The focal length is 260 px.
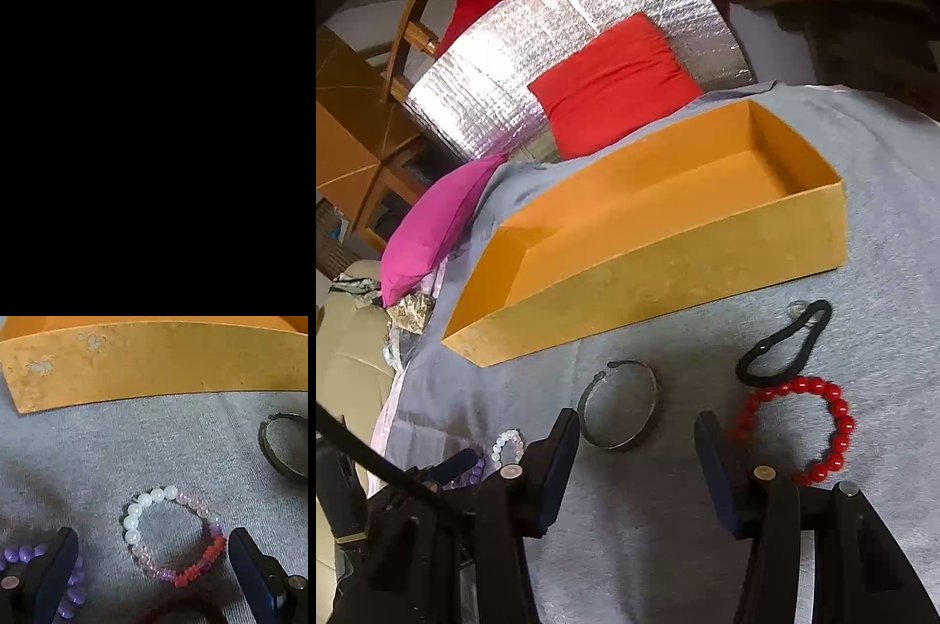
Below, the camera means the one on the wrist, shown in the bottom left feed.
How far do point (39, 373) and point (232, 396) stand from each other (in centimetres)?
14.4

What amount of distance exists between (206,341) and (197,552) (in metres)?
0.128

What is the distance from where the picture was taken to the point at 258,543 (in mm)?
131

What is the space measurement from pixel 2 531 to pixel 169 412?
0.441 ft

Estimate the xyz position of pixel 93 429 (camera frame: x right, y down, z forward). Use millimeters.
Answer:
(-41, -27, 168)

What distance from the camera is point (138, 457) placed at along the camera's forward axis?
0.517 feet

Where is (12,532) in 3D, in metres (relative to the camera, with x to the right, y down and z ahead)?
(-0.080, 0.036, 0.127)

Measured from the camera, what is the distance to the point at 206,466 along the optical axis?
0.156 meters

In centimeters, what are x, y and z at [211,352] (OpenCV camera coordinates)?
(3.9, -7.9, 15.7)

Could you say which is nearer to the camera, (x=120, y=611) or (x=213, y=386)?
(x=120, y=611)

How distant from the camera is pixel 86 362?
145mm

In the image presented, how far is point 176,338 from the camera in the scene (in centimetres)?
14.3

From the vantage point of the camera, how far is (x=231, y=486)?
0.491 ft

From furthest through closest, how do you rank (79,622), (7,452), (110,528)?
1. (7,452)
2. (110,528)
3. (79,622)

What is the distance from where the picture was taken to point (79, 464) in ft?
0.501

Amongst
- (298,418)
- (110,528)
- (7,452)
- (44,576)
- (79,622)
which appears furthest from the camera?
(298,418)

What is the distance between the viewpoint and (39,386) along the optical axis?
0.498 ft

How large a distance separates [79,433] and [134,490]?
5.7 centimetres

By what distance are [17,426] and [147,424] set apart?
0.096 m

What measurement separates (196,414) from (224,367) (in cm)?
4.1

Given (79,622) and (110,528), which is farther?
(110,528)

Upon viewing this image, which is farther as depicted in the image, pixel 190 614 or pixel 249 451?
pixel 249 451

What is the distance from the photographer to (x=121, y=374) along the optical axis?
6.30 inches
